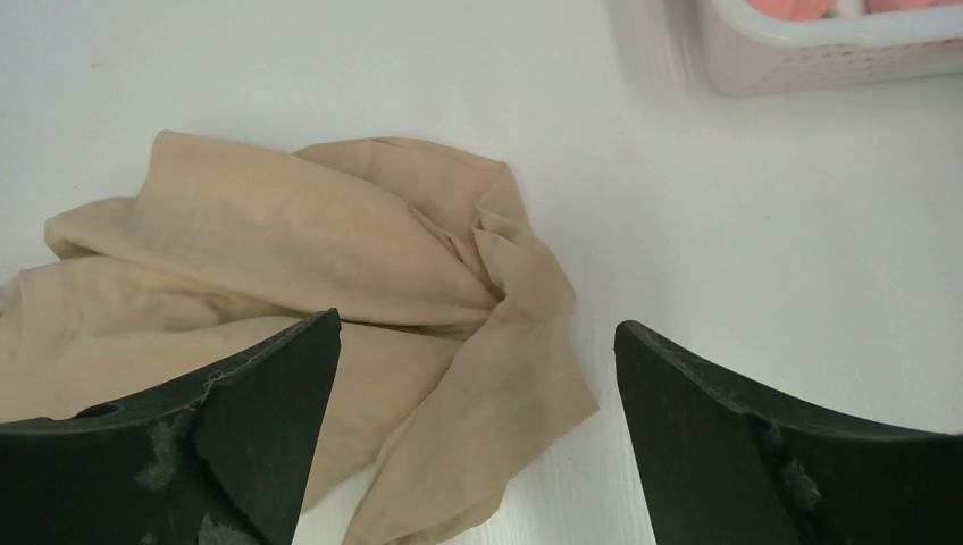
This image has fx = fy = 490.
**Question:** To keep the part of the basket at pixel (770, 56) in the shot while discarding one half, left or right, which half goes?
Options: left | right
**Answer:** left

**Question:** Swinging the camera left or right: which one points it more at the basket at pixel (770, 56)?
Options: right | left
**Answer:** right

